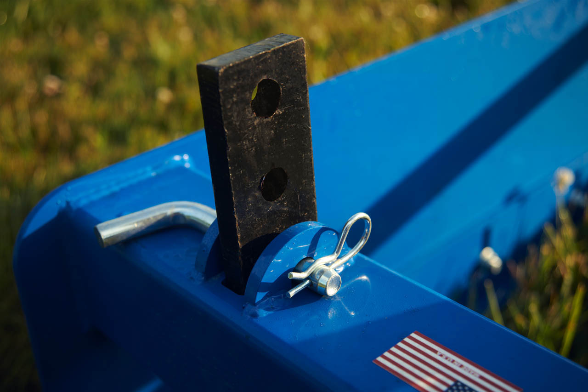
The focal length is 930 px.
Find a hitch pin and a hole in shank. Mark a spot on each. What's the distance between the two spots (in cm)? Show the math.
Hitch pin: pixel (329, 263), depth ≈ 70.5 cm
Hole in shank: pixel (266, 98), depth ≈ 66.4 cm
Gap in the image plane ≈ 12.9 cm
Depth gap = 70.5 - 66.4 = 4.1 cm
Distance = sqrt(gap in the image plane^2 + depth gap^2) = sqrt(12.9^2 + 4.1^2) = 13.5 cm
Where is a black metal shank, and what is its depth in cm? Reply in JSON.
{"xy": [257, 147], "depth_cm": 66.7}
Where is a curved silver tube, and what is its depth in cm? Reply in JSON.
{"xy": [154, 221], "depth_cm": 76.9}
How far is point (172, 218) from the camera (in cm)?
77.6
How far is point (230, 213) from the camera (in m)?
0.676
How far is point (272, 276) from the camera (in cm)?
67.9
